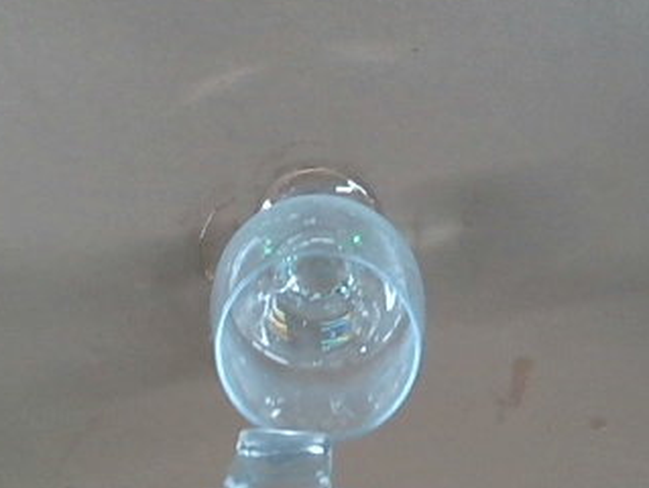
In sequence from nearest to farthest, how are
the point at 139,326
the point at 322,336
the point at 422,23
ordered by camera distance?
the point at 322,336 → the point at 422,23 → the point at 139,326

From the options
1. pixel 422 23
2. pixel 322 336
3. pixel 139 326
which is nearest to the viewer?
pixel 322 336

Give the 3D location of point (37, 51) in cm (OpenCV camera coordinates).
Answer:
(-14.9, -10.0, 41.1)

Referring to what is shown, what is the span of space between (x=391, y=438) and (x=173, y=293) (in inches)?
5.90

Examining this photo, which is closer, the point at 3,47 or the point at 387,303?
the point at 387,303

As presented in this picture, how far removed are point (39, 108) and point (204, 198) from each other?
0.322 feet

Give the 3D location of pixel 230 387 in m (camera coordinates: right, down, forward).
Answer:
(-0.029, 0.045, 0.245)

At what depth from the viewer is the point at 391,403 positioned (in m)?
0.250

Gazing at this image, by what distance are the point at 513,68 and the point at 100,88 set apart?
0.217 metres

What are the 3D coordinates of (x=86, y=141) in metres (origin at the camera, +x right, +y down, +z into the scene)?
(-0.126, -0.055, 0.420)

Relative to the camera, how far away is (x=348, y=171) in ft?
1.390

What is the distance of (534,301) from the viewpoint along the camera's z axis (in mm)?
439

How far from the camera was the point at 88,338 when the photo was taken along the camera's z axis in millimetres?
443

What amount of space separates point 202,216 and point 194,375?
9.2cm

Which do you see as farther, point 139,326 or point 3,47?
point 139,326

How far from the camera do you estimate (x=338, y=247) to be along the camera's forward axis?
0.295 meters

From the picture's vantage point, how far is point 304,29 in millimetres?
408

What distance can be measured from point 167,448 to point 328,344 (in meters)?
0.212

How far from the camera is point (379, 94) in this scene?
0.415 m

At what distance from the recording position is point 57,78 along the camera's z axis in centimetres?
41.4

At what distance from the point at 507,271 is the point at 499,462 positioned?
11.6 centimetres

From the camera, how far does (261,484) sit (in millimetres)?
154

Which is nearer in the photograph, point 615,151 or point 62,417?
point 615,151
